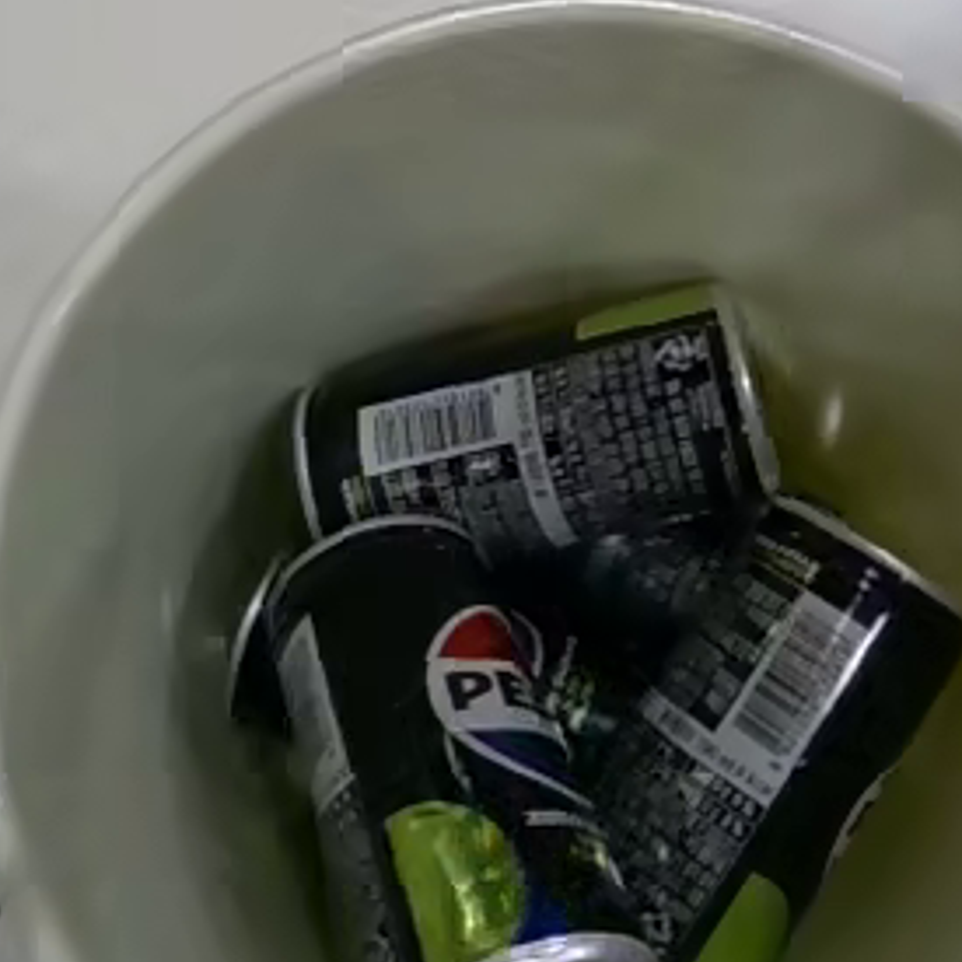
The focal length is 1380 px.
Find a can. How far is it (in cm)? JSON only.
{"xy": [487, 928], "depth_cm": 22.6}
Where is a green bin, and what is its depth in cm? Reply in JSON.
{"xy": [96, 358], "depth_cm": 23.7}
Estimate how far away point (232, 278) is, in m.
0.27
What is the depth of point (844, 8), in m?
0.52
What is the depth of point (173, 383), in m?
0.27
